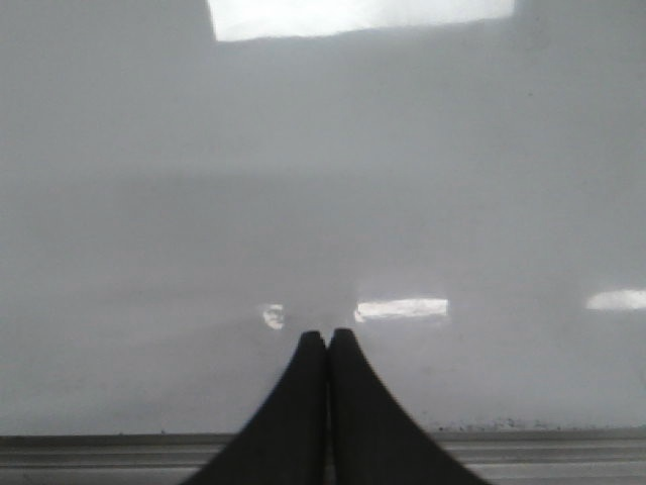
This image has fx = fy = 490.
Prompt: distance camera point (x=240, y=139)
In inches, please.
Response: about 6.3 in

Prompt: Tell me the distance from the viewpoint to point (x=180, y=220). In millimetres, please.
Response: about 158 mm

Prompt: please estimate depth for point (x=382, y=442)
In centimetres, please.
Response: about 7.0 cm

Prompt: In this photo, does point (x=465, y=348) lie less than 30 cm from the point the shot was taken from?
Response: yep

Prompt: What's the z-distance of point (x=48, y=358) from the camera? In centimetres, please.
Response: about 15.8 cm

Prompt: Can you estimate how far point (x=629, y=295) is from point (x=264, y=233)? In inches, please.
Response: about 4.6 in

